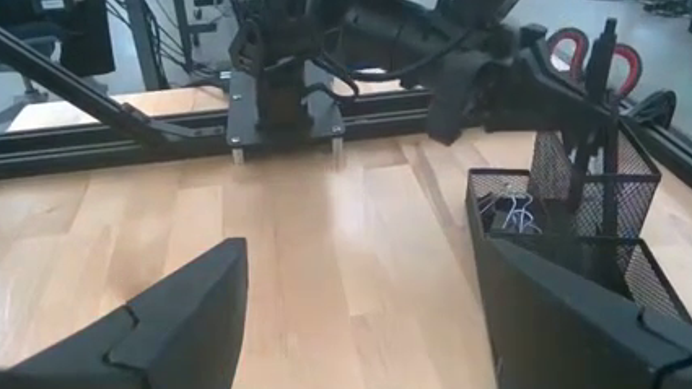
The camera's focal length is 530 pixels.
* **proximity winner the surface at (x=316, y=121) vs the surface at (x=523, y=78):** the surface at (x=523, y=78)
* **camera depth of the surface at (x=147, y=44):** 176 cm
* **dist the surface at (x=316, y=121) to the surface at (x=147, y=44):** 143 cm
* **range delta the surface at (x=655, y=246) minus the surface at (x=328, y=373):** 9 cm
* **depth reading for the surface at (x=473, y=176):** 46 cm
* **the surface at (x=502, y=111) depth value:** 38 cm
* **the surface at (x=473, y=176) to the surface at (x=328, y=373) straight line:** 21 cm
